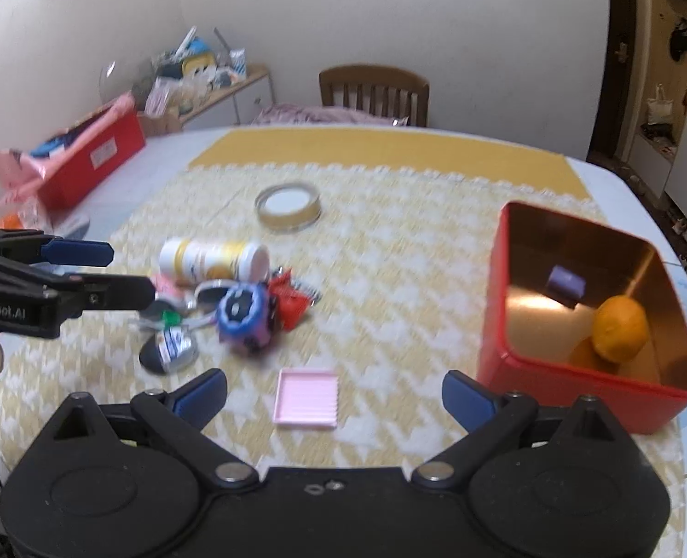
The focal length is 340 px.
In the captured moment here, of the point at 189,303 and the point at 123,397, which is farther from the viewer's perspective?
the point at 189,303

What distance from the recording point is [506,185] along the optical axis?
43.2 centimetres

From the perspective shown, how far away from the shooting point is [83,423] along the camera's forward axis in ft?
0.215

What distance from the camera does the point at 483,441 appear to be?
6.5 cm

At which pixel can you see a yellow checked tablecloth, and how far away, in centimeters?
(389, 274), 32.1 centimeters

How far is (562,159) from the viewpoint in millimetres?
502

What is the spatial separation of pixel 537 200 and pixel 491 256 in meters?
0.170

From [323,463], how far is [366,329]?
114 millimetres

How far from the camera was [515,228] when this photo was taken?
310mm

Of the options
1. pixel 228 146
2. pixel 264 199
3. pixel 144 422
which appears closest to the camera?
pixel 144 422

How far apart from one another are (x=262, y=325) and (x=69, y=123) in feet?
2.891

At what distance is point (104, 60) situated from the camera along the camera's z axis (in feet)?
2.194

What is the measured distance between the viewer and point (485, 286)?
0.301m

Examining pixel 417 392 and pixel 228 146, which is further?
pixel 228 146

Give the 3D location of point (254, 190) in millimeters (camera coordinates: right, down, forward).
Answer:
(-124, -125, 458)

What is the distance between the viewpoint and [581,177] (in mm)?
458

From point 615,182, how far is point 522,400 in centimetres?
62.2

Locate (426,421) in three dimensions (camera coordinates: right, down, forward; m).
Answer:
(0.057, 0.096, 0.216)
